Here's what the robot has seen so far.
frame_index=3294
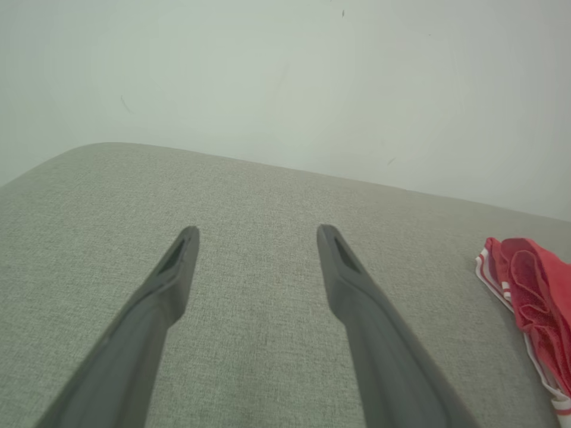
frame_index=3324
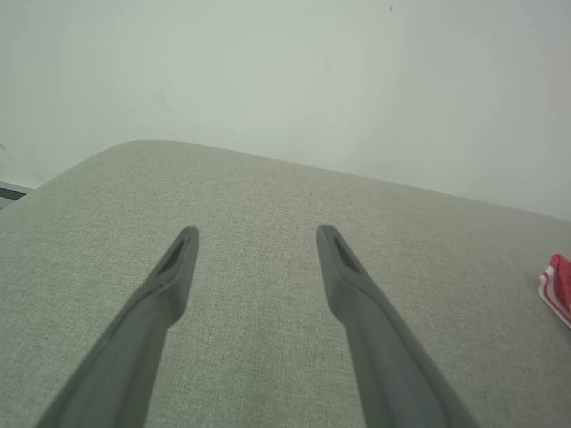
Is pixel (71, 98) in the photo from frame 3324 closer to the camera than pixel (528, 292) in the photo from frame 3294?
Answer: no
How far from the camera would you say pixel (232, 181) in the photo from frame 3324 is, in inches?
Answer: 14.2
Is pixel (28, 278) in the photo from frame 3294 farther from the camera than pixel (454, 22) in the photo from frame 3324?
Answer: no
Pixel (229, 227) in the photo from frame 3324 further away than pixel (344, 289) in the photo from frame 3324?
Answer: yes
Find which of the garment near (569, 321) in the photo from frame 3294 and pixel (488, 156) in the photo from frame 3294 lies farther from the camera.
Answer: pixel (488, 156) in the photo from frame 3294
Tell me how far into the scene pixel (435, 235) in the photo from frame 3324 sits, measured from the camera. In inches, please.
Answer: 13.0
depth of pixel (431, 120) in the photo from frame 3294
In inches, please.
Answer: 24.5
